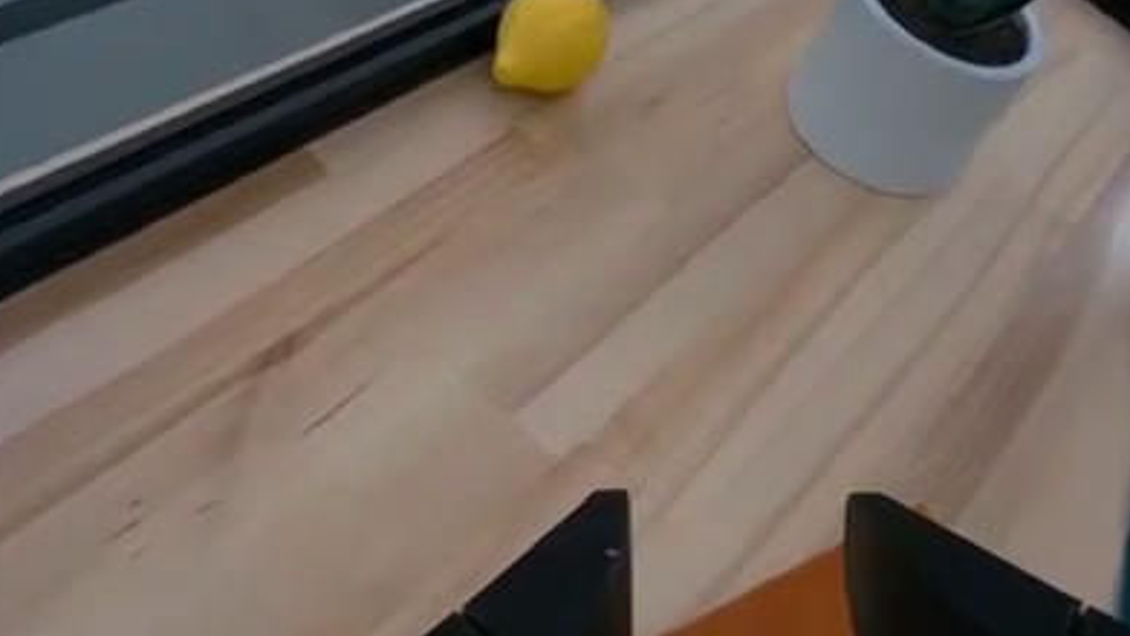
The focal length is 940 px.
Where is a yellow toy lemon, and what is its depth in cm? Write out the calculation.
Location: (556, 21)
Edge pixels: (502, 26), (604, 46)
Size in pixels = √((604 − 502)² + (46 − 26)²) = 104 px
Real size ≈ 4.3 cm
Depth = focal length × real size ÷ size in pixels = 940 × 4.3 ÷ 104 = 38.9 cm
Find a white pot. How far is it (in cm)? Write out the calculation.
Location: (897, 108)
Edge pixels: (829, 20), (987, 127)
Size in pixels = √((987 − 829)² + (127 − 20)²) = 191 px
Real size ≈ 8.4 cm
Depth = focal length × real size ÷ size in pixels = 940 × 8.4 ÷ 191 = 41.3 cm
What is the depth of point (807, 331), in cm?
38.0
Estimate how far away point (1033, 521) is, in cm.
36.3
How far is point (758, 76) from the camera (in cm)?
46.2
